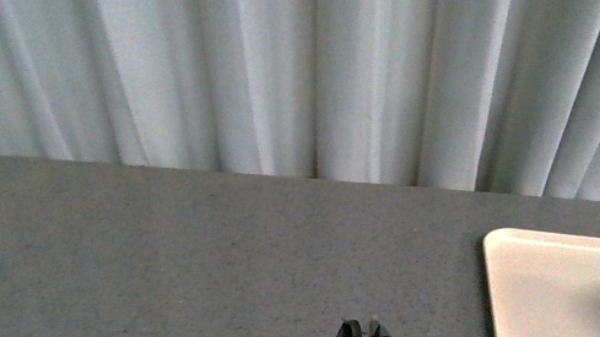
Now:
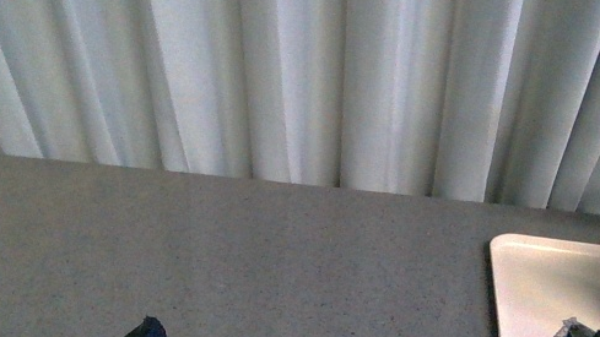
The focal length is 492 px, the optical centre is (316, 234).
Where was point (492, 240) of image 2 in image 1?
[486, 237]
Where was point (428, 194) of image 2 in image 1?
[414, 183]
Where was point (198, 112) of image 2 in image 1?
[154, 99]
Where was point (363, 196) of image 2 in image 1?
[342, 188]
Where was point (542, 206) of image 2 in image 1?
[538, 193]
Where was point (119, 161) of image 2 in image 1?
[71, 154]
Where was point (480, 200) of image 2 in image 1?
[470, 188]
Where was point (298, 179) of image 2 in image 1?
[270, 169]
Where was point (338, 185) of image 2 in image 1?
[314, 175]
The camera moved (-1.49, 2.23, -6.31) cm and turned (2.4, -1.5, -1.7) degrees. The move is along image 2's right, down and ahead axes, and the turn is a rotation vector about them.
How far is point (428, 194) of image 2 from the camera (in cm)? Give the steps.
Match in image 1: (414, 183)
Lens distortion: small
Without the rotation = (414, 183) rotated by (-2.4, 1.5, 1.7) degrees = (428, 207)
Shift in y = 207 − 194 = 13 px
Pixels from centre = 207 − 234 = -27 px
Depth = (focal length × move down − pixels from centre × move ahead) ÷ shift = (492 × 2.23 − (-27) × (-6.31)) ÷ 13 = (1097.16 − 170.37) ÷ 13 = 926.79 ÷ 13 = 71.3 cm
